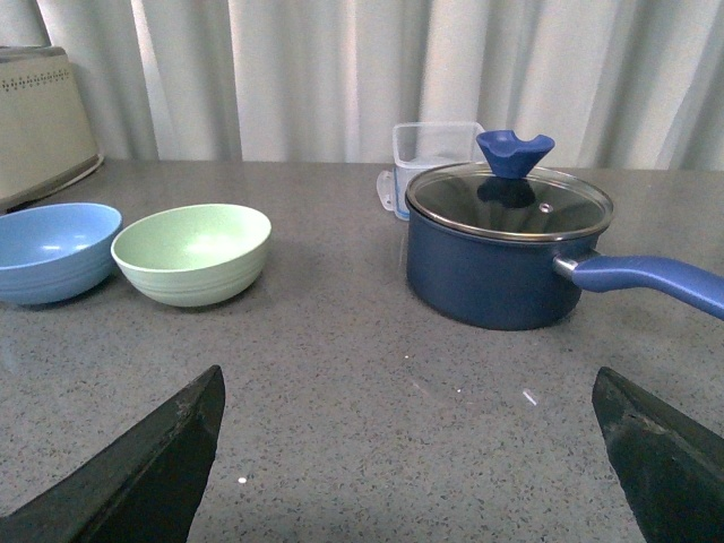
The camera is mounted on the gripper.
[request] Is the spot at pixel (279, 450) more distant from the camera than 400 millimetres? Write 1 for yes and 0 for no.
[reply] 0
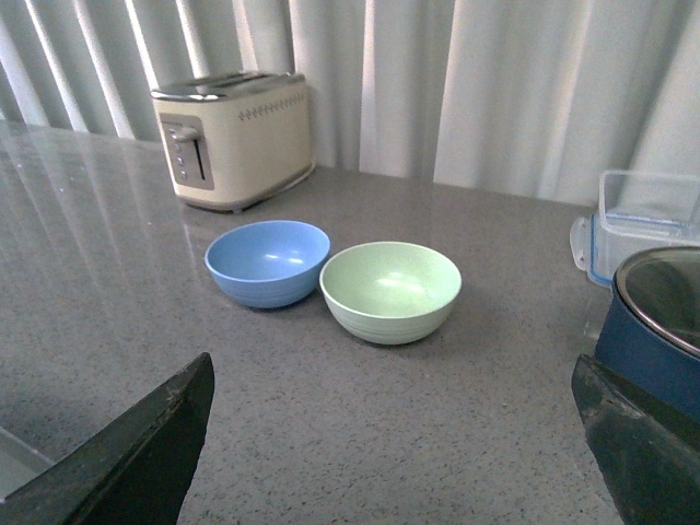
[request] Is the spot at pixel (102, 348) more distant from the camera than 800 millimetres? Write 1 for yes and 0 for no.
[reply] 0
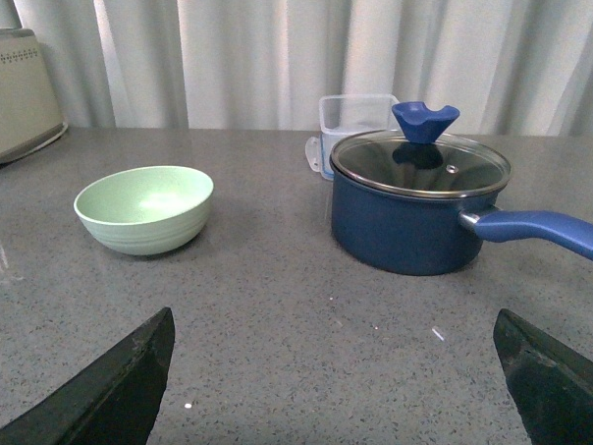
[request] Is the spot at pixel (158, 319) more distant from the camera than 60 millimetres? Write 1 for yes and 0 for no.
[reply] 1
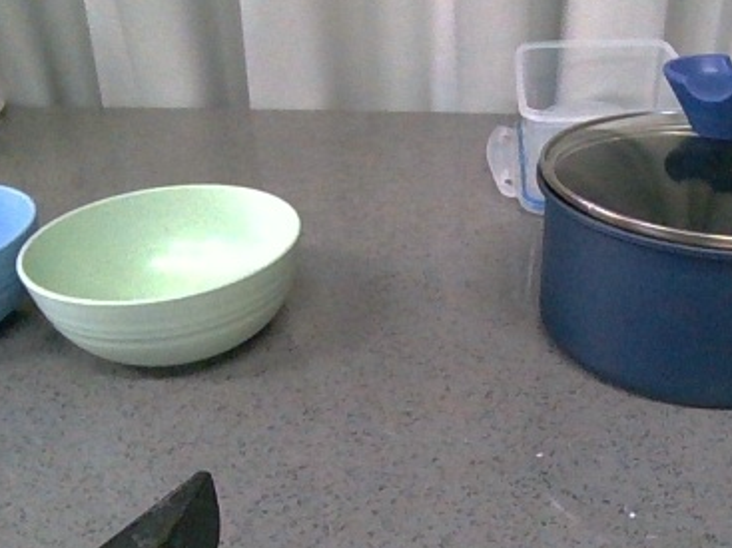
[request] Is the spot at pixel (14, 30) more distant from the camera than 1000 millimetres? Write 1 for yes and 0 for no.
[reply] 0
